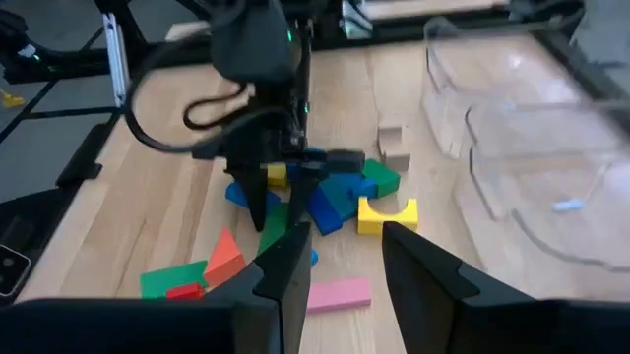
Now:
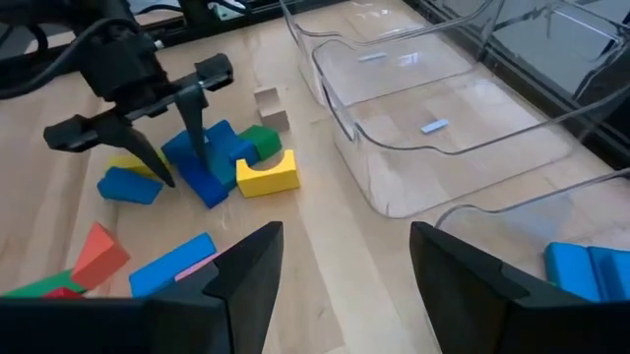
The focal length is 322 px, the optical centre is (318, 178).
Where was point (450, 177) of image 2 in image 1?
[580, 269]
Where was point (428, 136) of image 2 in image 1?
[558, 214]
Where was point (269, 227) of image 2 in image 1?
on the gripper
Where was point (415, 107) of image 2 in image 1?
[547, 178]
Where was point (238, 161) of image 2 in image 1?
[360, 199]
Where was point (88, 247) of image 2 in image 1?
[217, 250]
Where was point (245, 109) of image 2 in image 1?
[363, 135]
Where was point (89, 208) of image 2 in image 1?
[213, 206]
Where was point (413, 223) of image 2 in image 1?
on the gripper
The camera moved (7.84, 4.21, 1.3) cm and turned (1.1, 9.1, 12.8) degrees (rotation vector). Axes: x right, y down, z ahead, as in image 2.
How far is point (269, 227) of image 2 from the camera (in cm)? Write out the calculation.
In image 1: it moves with the camera, so can't triangulate
Estimated depth ≈ 10.0 cm
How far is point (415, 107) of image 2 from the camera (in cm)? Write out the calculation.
In image 1: (547, 178)
Lens distortion: small
Corrected for the turn = (547, 178) rotated by (-1.1, -9.1, -12.8) degrees = (473, 143)
Shift in x = 473 - 415 = 58 px
Pixels from centre = 473 - 318 = 155 px
Depth = (focal length * move right - pixels from centre * move ahead) / shift = (322 * 7.84 - 155 * 1.3) / 58 = (2524.48 - 201.5) / 58 = 2322.98 / 58 = 40.1 cm
